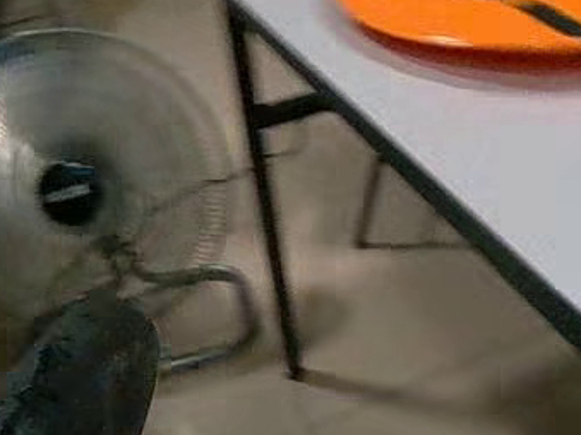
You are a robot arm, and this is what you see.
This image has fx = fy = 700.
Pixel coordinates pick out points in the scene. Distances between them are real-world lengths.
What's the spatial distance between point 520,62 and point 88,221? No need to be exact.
~767 mm
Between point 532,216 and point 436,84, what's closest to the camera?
The nearer one is point 532,216.
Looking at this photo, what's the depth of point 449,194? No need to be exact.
It's roughly 292 mm from the lens.
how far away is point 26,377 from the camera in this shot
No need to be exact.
I'd say 73 mm.
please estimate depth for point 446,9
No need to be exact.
About 418 mm.
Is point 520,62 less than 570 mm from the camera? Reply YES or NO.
YES
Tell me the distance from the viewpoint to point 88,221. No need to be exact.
About 1013 mm.
